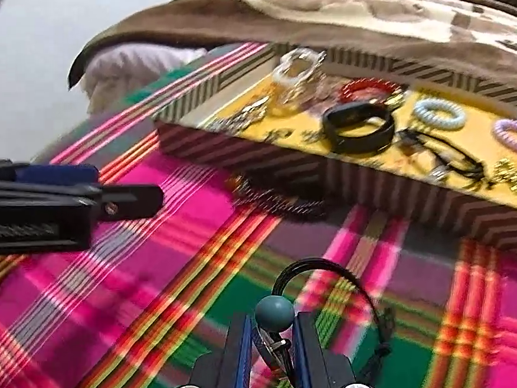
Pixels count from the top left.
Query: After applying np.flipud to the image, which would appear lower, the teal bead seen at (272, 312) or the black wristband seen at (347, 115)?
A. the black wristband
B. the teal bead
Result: A
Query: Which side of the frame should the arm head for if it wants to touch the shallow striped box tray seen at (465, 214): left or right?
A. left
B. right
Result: B
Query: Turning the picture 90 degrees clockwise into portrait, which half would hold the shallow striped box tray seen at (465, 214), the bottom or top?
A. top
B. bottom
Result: B
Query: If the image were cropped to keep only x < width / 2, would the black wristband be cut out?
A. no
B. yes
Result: B
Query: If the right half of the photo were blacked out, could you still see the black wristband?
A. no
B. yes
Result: A
